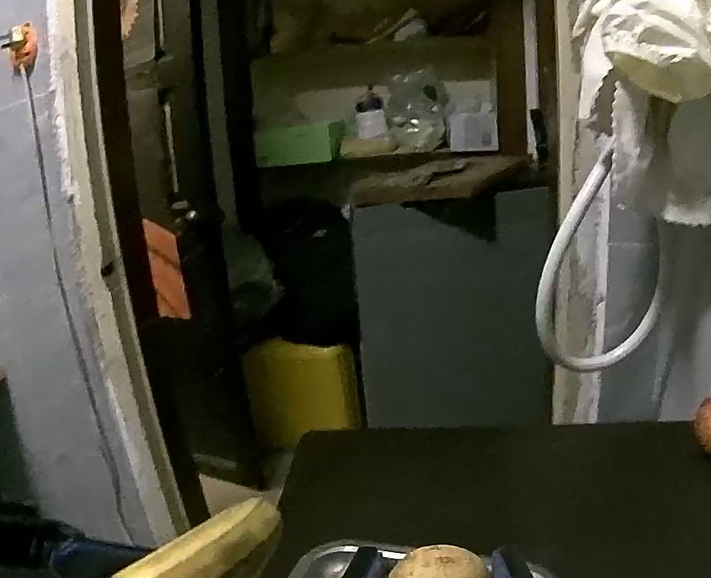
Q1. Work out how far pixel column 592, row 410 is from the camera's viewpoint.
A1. Somewhere near 35.1 inches.

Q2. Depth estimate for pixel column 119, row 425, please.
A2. Close to 39.0 inches.

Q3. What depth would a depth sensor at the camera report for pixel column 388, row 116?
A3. I'd say 82.3 inches.

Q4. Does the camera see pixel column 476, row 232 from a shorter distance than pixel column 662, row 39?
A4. No

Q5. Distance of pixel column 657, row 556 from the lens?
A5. The depth is 16.4 inches.

